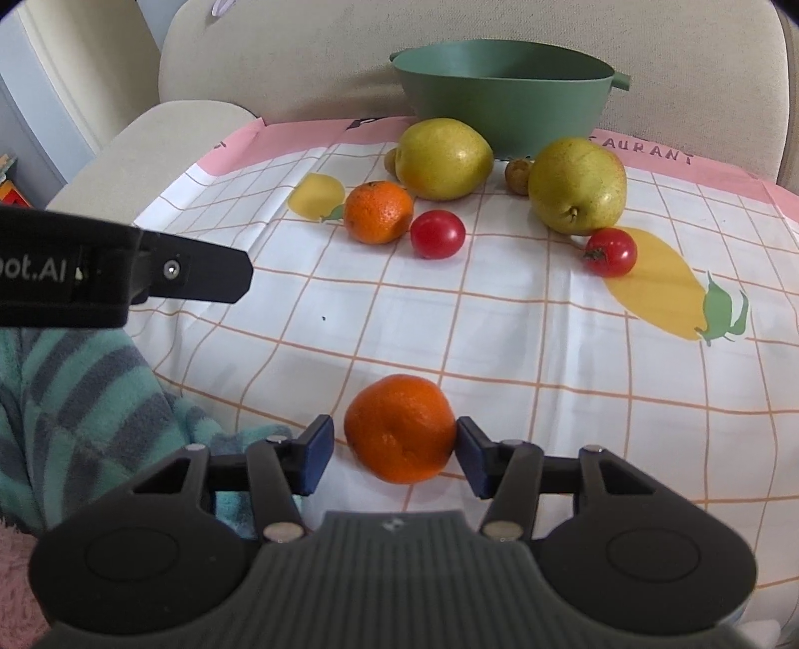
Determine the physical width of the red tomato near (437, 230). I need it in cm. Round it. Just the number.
3

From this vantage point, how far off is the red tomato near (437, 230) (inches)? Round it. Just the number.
8

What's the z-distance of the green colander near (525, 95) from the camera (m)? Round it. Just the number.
0.20

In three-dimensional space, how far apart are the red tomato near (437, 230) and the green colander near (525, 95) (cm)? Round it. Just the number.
12

